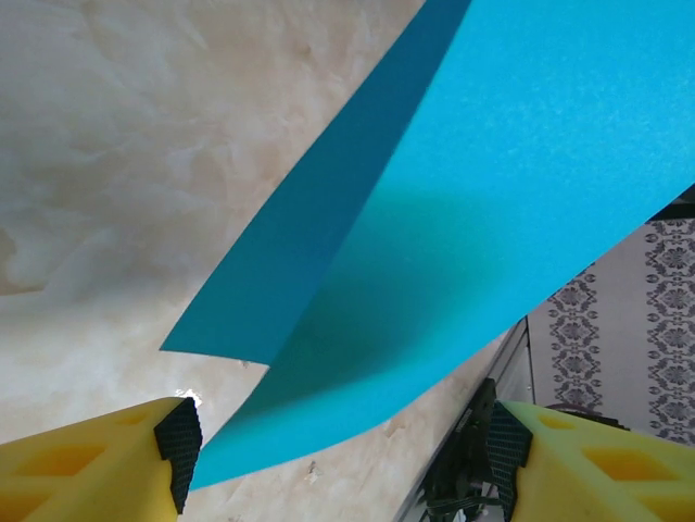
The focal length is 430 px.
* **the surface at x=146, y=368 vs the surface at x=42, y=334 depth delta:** 3.1 centimeters.
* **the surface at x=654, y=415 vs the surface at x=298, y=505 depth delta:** 39.7 centimeters.
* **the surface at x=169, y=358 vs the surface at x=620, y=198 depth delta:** 9.2 centimeters.
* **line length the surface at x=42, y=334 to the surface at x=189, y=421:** 9.8 centimeters.
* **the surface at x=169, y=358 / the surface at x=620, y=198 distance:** 18.0 centimeters.
